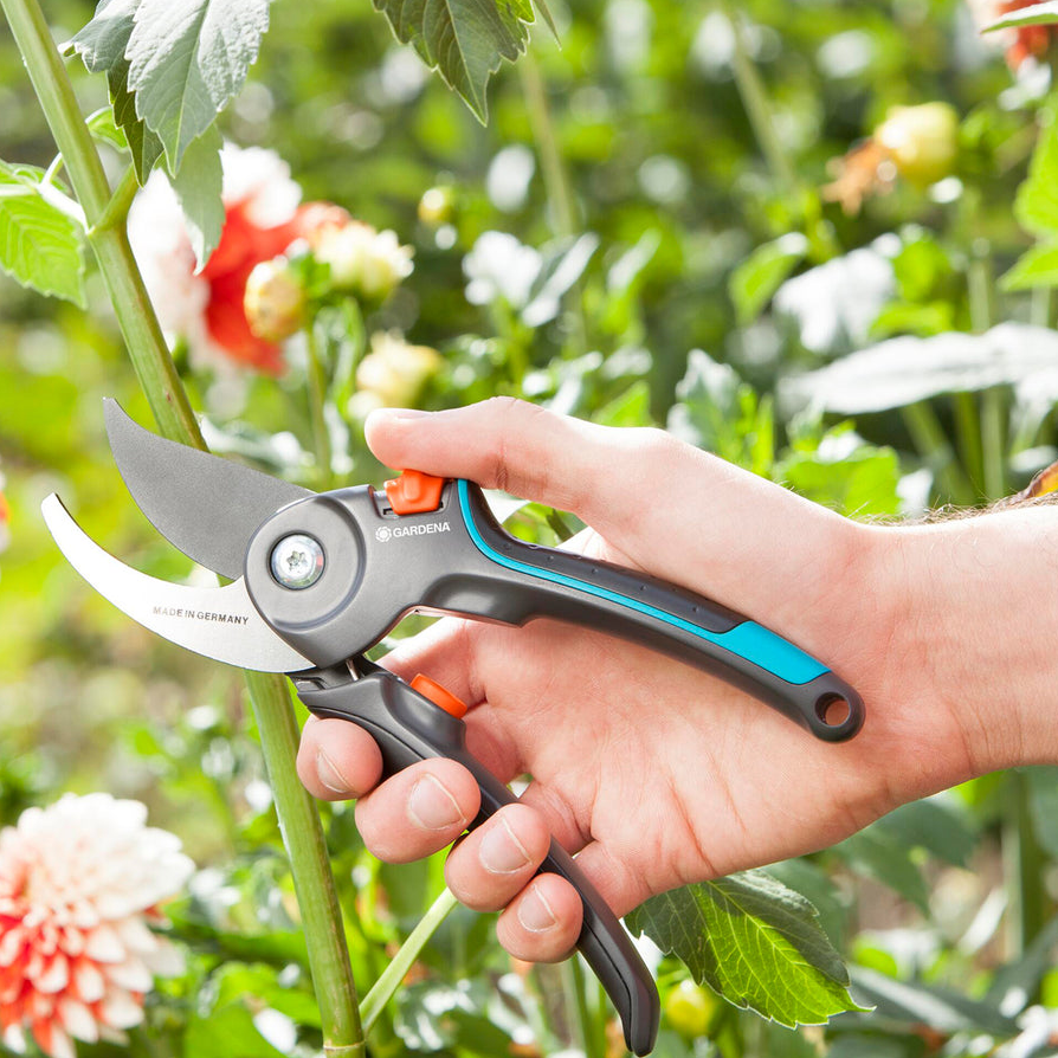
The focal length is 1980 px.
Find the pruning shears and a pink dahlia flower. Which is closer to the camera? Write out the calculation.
Pruning shears: at (387, 578), depth ≈ 50.1 cm
Pink dahlia flower: at (69, 923), depth ≈ 56.8 cm
Depths: 50.1 < 56.8
Closer: pruning shears
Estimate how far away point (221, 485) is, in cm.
50.8
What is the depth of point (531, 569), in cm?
49.2
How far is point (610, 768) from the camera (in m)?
0.56
